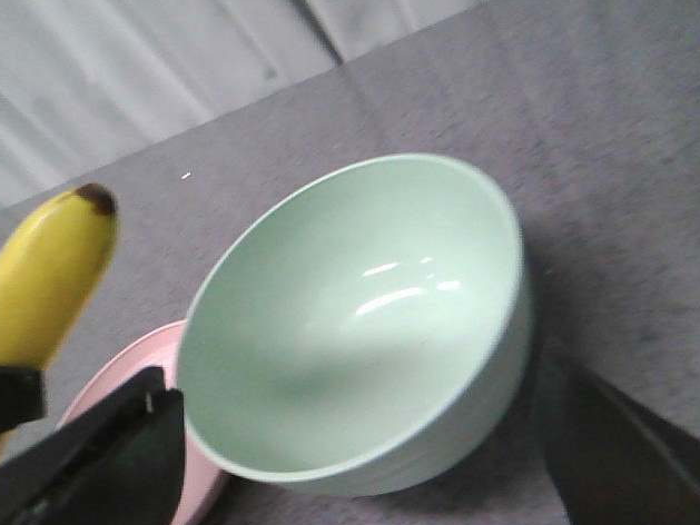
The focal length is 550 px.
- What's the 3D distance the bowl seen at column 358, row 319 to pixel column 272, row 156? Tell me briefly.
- Straight line: 0.333 meters.
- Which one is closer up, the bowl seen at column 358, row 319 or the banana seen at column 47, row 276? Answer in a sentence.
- The closer one is the banana.
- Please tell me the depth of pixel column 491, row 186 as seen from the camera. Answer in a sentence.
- I'd say 0.268 meters.
